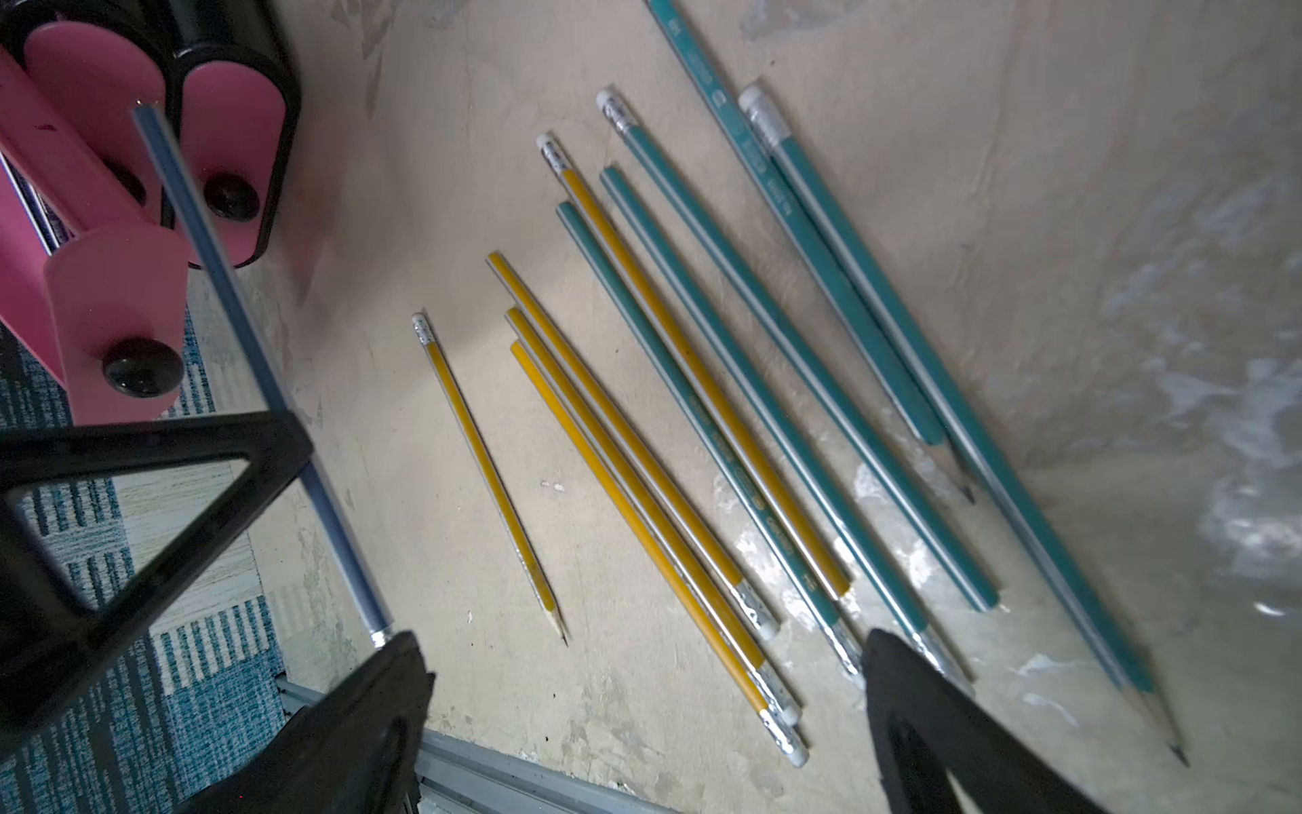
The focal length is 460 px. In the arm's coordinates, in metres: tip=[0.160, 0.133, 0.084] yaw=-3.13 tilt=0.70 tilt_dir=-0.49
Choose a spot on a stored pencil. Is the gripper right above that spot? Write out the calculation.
Stored pencil: at (653, 473)
Where the gripper would land: (770, 544)
Error right in the picture: about -0.046 m
Error up in the picture: about 0.014 m
Picture right, in the arm's axes = (cos(yaw), sin(yaw)) = (cos(-3.13), sin(-3.13)) = (-1.000, -0.012)
Picture up, in the arm's axes = (-sin(yaw), cos(yaw)) = (0.012, -1.000)
Move = error right * picture right + error up * picture up = -0.046 * (-1.000, -0.012) + 0.014 * (0.012, -1.000) = (0.046, -0.013) m
Target = tip + move = (0.160, 0.133) + (0.046, -0.013) = (0.206, 0.120) m
Distance to move = sqrt(0.046^2 + (-0.013)^2) = 0.048 m
Lined up (within 0.02 m)? 0.048 >= 0.02, so no
